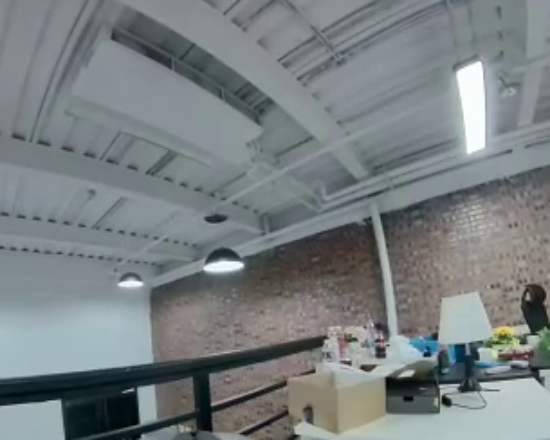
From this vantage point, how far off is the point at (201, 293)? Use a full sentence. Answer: The z-distance from the camera to the point at (201, 293) is 530.1 cm.
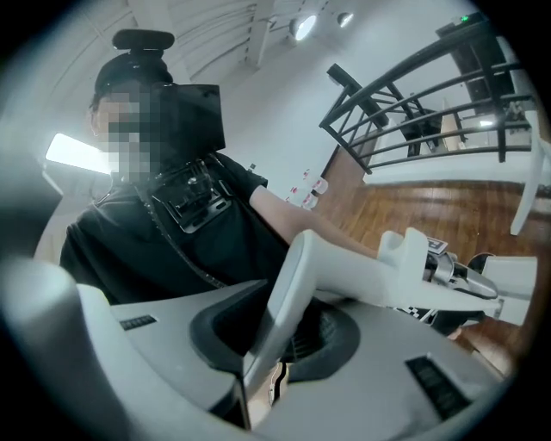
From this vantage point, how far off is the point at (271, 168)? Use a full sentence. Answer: The z-distance from the camera to the point at (271, 168) is 236.5 cm.
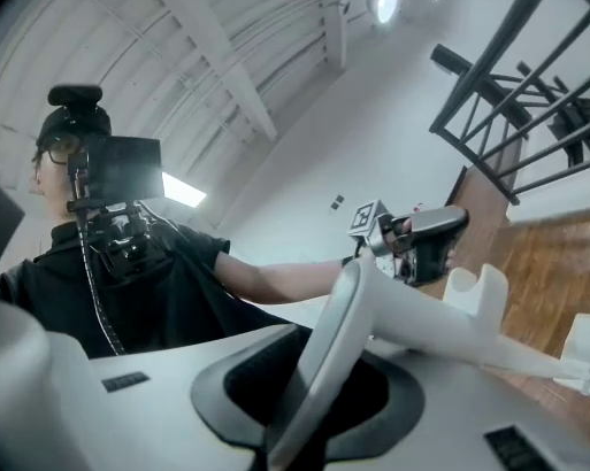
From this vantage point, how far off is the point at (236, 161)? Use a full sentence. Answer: The z-distance from the camera to the point at (236, 161) is 254.4 cm.
